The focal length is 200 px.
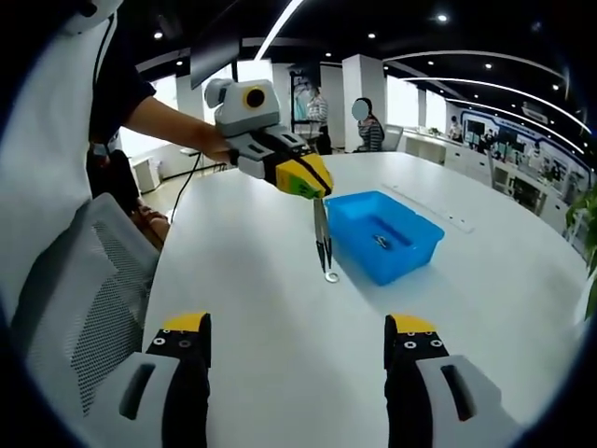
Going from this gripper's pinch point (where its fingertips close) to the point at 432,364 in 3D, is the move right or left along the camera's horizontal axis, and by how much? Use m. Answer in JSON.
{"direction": "right", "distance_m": 0.048}

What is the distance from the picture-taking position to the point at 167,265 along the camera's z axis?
0.269 metres

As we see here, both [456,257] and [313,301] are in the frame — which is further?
[456,257]

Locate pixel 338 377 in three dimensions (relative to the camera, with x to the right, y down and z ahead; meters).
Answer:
(0.034, 0.131, 0.134)

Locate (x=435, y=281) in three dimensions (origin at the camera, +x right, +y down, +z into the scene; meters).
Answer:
(0.184, 0.073, 0.215)

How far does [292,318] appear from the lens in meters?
0.195

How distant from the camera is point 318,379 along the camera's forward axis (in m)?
0.134

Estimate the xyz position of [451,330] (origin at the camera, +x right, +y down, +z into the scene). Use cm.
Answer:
(16.8, 11.4, 14.8)

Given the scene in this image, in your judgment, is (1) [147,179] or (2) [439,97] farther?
(2) [439,97]

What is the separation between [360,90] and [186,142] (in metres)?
4.279

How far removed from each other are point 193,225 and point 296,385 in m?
0.367

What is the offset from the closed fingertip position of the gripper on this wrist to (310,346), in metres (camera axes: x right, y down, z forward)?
(0.006, 0.052, 0.039)

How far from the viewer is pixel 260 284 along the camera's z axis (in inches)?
9.47

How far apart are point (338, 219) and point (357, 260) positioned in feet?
0.229

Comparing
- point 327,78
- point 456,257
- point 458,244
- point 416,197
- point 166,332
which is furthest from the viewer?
point 327,78

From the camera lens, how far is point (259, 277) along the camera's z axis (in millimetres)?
250

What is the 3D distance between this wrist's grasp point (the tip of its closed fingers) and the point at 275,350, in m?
0.071

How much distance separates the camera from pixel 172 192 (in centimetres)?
294.6

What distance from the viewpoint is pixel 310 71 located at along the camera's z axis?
147.8 centimetres

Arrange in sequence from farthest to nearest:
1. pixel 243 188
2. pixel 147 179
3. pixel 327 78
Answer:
pixel 327 78 → pixel 147 179 → pixel 243 188

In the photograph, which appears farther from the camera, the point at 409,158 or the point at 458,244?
the point at 409,158

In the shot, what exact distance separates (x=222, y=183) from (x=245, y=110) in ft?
1.599

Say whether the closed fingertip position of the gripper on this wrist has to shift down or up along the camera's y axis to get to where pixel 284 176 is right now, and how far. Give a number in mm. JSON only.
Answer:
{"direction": "up", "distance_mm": 108}

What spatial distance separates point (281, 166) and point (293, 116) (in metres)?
1.950

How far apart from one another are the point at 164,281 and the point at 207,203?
283 mm

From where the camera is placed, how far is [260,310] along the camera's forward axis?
205 mm

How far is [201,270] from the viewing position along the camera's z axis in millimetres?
264
